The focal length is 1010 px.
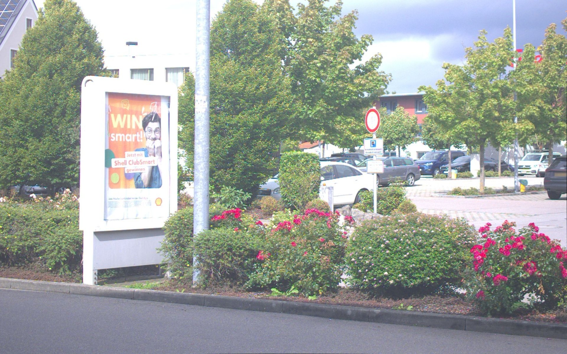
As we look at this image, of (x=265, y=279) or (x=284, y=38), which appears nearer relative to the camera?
(x=265, y=279)

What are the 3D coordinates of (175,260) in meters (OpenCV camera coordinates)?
(-1.43, 1.16, 13.62)

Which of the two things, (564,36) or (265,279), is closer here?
(265,279)

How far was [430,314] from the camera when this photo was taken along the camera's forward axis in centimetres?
985

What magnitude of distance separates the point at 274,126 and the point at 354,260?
52.4ft

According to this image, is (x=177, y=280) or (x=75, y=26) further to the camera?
(x=75, y=26)

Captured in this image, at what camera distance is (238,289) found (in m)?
11.7

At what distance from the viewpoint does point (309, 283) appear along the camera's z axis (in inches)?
433

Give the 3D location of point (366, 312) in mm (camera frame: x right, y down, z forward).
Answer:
(831, 1350, 9879)

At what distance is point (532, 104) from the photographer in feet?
130

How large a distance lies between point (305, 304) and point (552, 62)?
3406cm

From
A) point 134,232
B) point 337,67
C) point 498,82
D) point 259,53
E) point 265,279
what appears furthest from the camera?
point 498,82

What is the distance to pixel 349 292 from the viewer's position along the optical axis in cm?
1085

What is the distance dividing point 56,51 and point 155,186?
2042 cm

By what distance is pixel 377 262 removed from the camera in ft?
33.9

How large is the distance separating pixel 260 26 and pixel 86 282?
14.5 meters

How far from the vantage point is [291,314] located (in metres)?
10.4

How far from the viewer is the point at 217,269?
38.5 ft

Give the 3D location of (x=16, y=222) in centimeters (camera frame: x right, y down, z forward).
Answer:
(-367, 68, 1397)

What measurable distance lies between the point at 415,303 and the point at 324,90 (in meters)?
19.7

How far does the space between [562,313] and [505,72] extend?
95.6ft

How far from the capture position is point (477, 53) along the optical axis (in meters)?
38.7

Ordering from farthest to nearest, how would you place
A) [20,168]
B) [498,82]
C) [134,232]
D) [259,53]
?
[498,82], [20,168], [259,53], [134,232]
